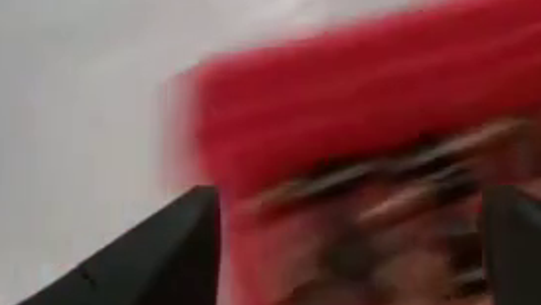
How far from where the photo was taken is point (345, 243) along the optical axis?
0.815 feet

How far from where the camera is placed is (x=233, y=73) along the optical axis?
6.81 inches

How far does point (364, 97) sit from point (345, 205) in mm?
60

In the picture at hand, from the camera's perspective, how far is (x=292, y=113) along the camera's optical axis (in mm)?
203

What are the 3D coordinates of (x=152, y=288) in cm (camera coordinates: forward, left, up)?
(7.1, 1.3, -1.5)

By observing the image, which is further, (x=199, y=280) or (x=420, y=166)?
(x=420, y=166)

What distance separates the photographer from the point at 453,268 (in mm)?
241

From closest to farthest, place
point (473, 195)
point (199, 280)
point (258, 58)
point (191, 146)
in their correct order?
1. point (199, 280)
2. point (258, 58)
3. point (191, 146)
4. point (473, 195)

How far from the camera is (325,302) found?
24.4 centimetres

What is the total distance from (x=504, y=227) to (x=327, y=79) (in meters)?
0.102

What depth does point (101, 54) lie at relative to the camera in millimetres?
288

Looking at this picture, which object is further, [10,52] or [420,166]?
[10,52]

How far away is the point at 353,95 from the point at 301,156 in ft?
0.136

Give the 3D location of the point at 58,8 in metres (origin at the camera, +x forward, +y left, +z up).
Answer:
(0.296, 0.099, 0.067)

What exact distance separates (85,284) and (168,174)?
19.9cm

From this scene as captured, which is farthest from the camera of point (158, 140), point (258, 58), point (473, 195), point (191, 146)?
point (158, 140)

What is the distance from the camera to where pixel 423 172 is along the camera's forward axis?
25.1 cm

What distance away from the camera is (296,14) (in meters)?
0.290

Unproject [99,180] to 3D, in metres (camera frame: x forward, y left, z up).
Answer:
(0.270, 0.071, -0.011)

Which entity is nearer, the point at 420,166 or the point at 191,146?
the point at 191,146

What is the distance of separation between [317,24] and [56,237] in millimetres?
144

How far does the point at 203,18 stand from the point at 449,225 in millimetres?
141

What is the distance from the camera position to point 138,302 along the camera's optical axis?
6.8 cm
